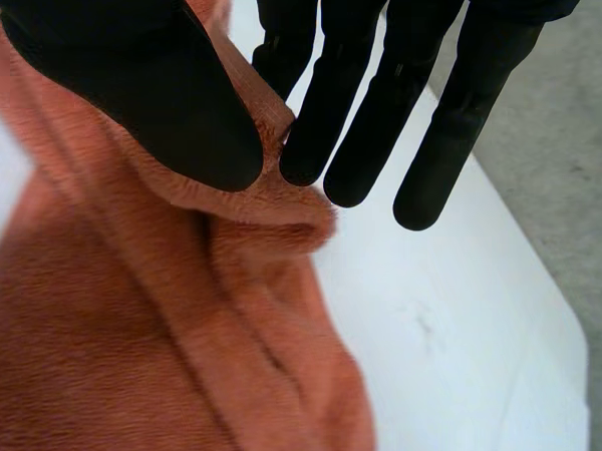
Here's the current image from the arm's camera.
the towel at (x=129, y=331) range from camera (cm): 17
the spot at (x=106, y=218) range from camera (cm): 19
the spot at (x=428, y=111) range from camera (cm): 58
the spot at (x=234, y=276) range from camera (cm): 21
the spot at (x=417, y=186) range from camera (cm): 12
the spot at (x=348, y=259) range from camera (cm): 30
